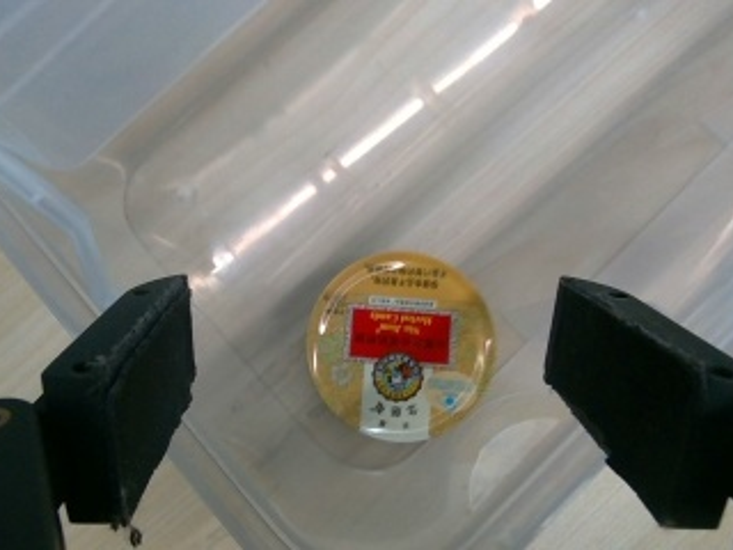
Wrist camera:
### What depth would a depth sensor at the camera report for the tin at pixel (402, 344)?
Options: 185 millimeters | 525 millimeters | 884 millimeters | 311 millimeters
185 millimeters

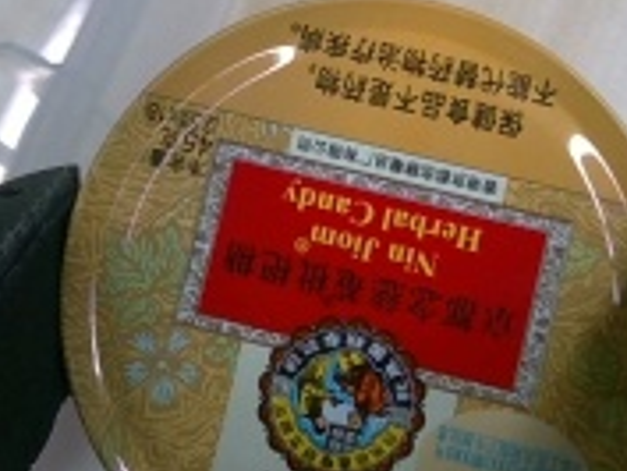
### What depth would a depth sensor at the camera report for the point at (391, 423)?
Options: 38 millimeters | 83 millimeters | 18 millimeters
83 millimeters

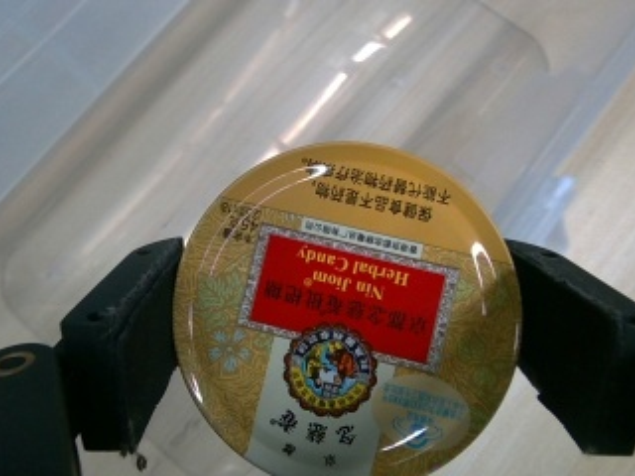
### What depth would a depth sensor at the camera report for the round gold candy tin at pixel (344, 308)?
Options: 174 millimeters | 81 millimeters | 38 millimeters | 372 millimeters
81 millimeters

